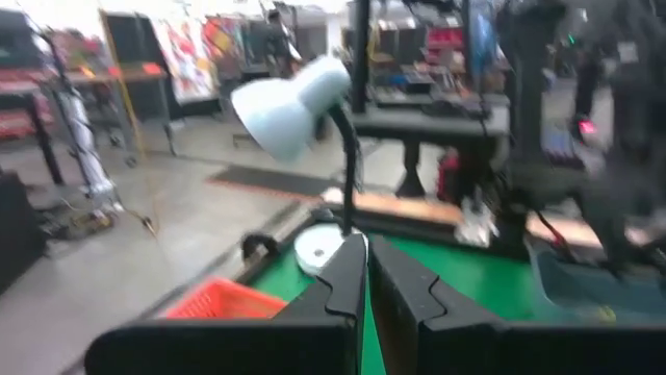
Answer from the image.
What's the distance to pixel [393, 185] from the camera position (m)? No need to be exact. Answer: Around 2.99 m.
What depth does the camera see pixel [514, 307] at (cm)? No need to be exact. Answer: Around 46 cm.
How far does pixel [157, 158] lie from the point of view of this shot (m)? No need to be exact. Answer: Around 4.01 m.
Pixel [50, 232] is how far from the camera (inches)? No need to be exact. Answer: Around 92 in.
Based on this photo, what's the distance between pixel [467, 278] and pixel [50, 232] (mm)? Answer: Around 2864 mm.
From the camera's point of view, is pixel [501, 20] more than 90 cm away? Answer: No.
